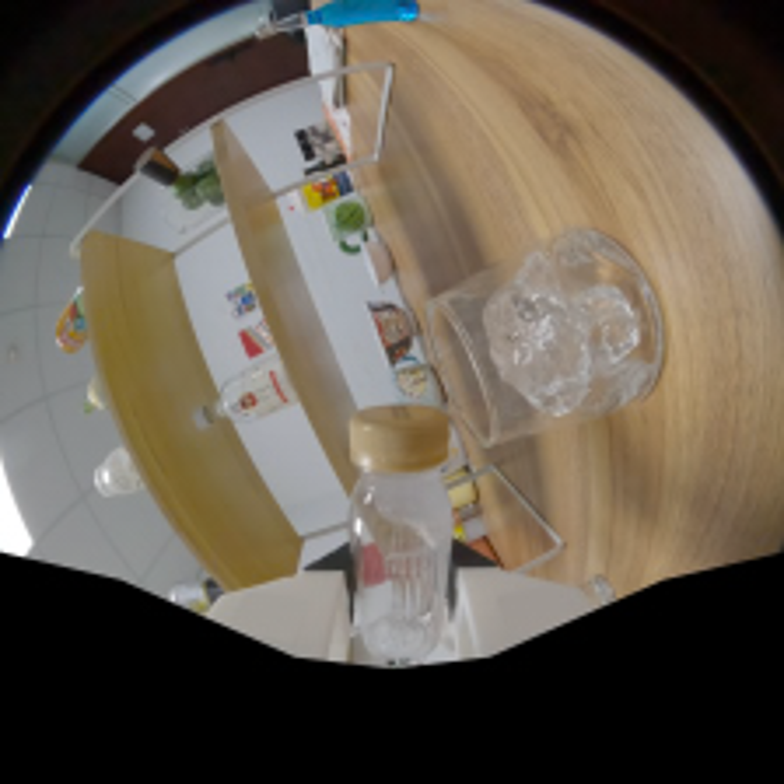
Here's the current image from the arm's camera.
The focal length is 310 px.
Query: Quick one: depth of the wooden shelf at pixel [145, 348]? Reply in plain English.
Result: The wooden shelf at pixel [145, 348] sits 233 millimeters from the camera.
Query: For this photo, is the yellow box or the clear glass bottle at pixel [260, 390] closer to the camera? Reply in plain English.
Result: Between the clear glass bottle at pixel [260, 390] and the yellow box, the nearer to the camera turns out to be the clear glass bottle.
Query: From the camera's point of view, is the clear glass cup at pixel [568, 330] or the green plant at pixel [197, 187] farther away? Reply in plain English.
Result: Between the green plant at pixel [197, 187] and the clear glass cup at pixel [568, 330], the object deeper in the scene is the green plant.
